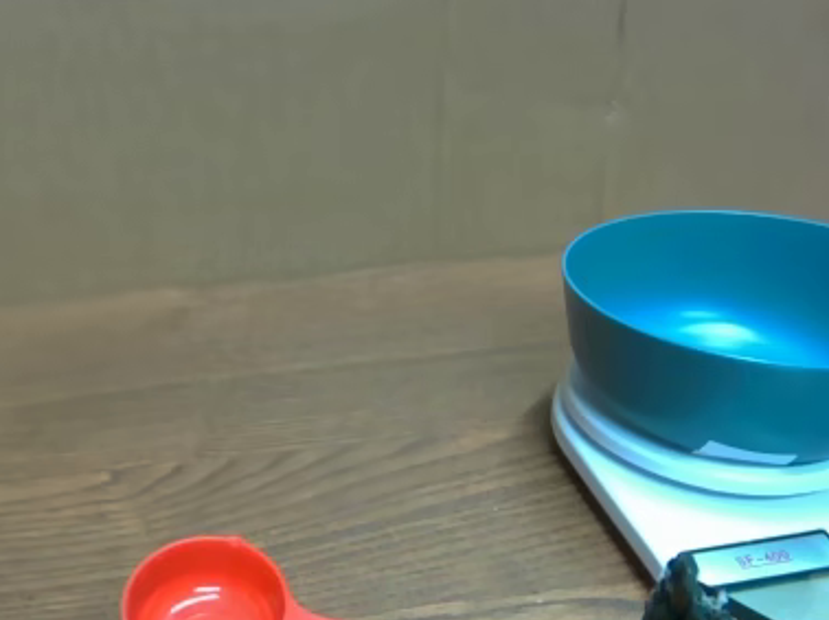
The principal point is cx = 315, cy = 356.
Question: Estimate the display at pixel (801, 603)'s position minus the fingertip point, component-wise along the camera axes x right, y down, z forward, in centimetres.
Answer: (18.8, 6.1, 17.4)

